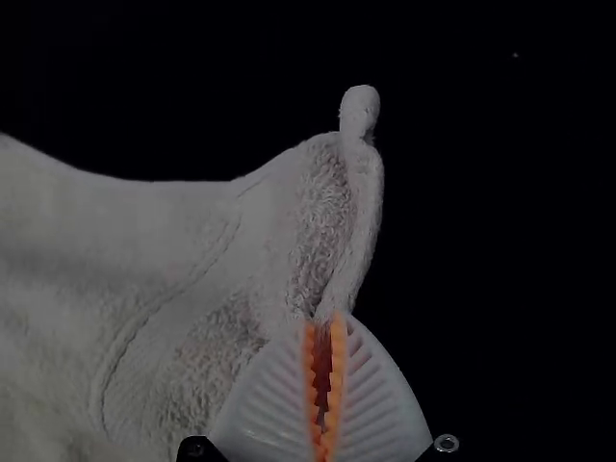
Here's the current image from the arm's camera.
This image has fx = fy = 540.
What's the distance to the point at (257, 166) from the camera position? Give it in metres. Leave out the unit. 0.247
